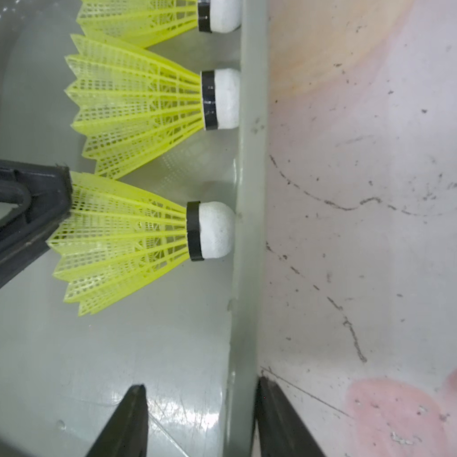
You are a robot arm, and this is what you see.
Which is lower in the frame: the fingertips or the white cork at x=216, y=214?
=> The fingertips
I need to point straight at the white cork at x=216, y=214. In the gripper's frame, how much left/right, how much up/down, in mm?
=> Right 7 mm, then up 34 mm
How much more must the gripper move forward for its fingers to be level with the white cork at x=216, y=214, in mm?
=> 60 mm
